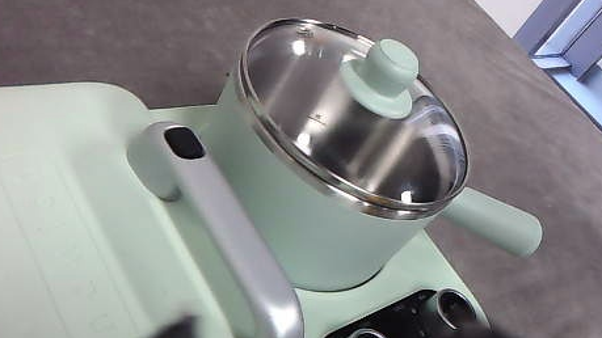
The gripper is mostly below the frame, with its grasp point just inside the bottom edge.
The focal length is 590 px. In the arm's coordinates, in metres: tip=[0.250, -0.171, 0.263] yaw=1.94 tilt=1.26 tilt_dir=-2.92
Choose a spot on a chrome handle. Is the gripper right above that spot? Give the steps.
Chrome handle: at (169, 160)
Where the gripper would land: below the picture
Gap right in the picture ≈ -0.039 m
Gap up in the picture ≈ 0.157 m
Picture right, in the arm's axes = (cos(yaw), sin(yaw)) = (cos(1.94), sin(1.94)) = (-0.361, 0.933)
Picture up, in the arm's axes = (-sin(yaw), cos(yaw)) = (-0.933, -0.361)
Move = gap right * picture right + gap up * picture up = -0.039 * (-0.361, 0.933) + 0.157 * (-0.933, -0.361) = (-0.132, -0.093) m
New position = tip + move = (0.250, -0.171) + (-0.132, -0.093) = (0.118, -0.264) m
Distance to move = sqrt((-0.132)^2 + (-0.093)^2) = 0.161 m
Lined up (within 0.02 m)? 0.161 >= 0.02, so no
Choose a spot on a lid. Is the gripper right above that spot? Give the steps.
Lid: at (341, 104)
Where the gripper would land: below the picture
Gap right in the picture ≈ 0.040 m
Gap up in the picture ≈ 0.215 m
Picture right, in the arm's axes = (cos(yaw), sin(yaw)) = (cos(1.94), sin(1.94)) = (-0.361, 0.933)
Picture up, in the arm's axes = (-sin(yaw), cos(yaw)) = (-0.933, -0.361)
Move = gap right * picture right + gap up * picture up = 0.040 * (-0.361, 0.933) + 0.215 * (-0.933, -0.361) = (-0.215, -0.040) m
New position = tip + move = (0.250, -0.171) + (-0.215, -0.040) = (0.035, -0.211) m
Distance to move = sqrt((-0.215)^2 + (-0.040)^2) = 0.219 m
Lined up (within 0.02 m)? 0.219 >= 0.02, so no
